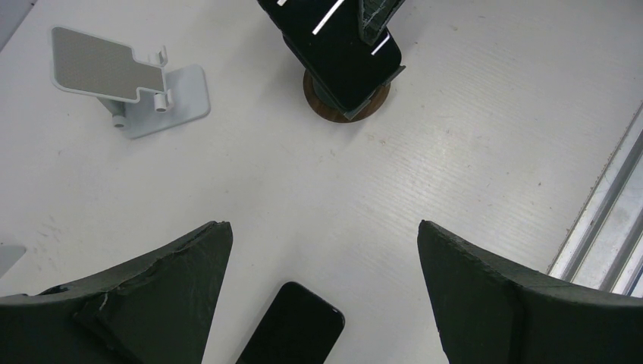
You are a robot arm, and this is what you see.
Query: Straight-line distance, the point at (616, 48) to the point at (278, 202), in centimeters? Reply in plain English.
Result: Straight-line distance, the point at (616, 48) to the point at (278, 202): 36.5 cm.
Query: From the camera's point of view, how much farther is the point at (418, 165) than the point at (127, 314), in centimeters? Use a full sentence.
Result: Depth-wise, the point at (418, 165) exceeds the point at (127, 314) by 25.3 cm.
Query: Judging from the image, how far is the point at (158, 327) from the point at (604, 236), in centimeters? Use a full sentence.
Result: The straight-line distance between the point at (158, 327) and the point at (604, 236) is 36.1 cm.
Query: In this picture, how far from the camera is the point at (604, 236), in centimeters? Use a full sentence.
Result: The point at (604, 236) lies at roughly 29.3 cm from the camera.
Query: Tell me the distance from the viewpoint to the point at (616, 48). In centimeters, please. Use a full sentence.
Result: Relative to the camera, the point at (616, 48) sits at a depth of 31.6 cm.
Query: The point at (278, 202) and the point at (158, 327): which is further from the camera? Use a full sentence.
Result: Of the point at (278, 202) and the point at (158, 327), the one sitting further away is the point at (278, 202).
